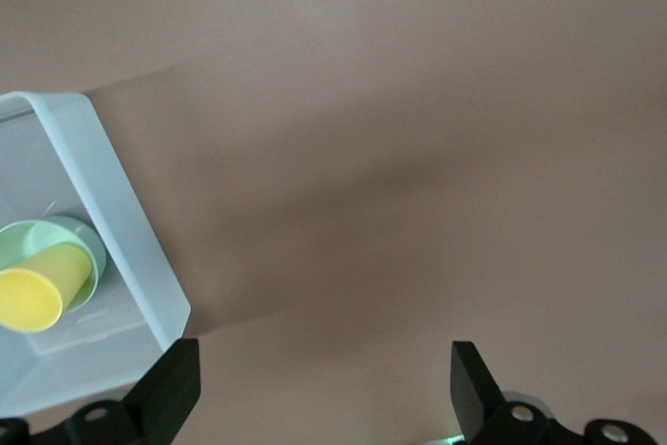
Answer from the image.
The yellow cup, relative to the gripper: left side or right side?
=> Left
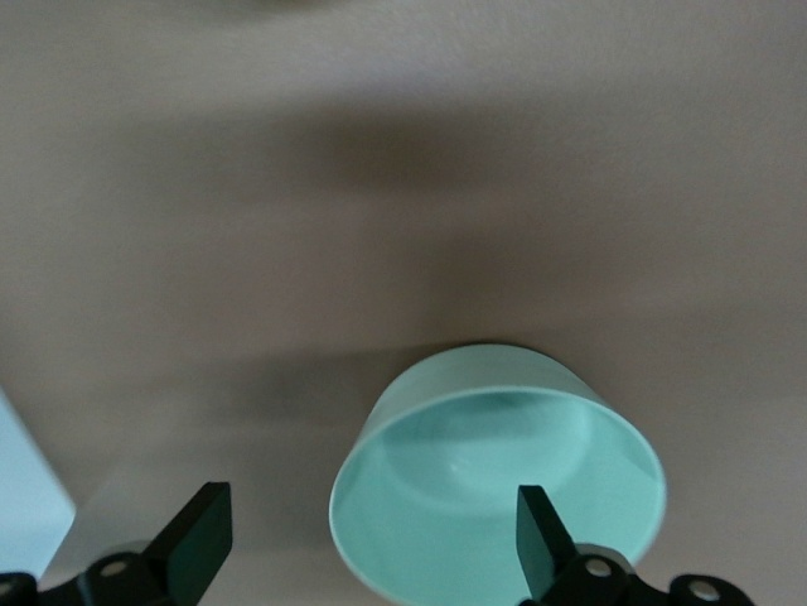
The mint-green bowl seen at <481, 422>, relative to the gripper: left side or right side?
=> Right
